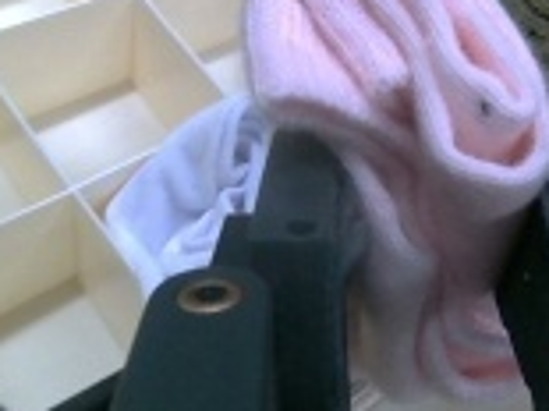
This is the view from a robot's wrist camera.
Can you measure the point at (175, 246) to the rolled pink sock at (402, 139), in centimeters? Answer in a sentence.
distance from the point at (175, 246) to the rolled pink sock at (402, 139) is roughly 13.1 centimeters

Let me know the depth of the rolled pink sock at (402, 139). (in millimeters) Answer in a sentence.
Seen from the camera, the rolled pink sock at (402, 139) lies at a depth of 86 millimeters.

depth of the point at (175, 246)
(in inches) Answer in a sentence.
In camera coordinates, the point at (175, 246) has a depth of 8.2 inches.

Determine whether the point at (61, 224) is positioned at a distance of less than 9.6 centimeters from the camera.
no

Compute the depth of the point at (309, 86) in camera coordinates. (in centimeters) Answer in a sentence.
The range from the camera to the point at (309, 86) is 8.7 centimeters.

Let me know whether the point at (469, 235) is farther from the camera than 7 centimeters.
yes

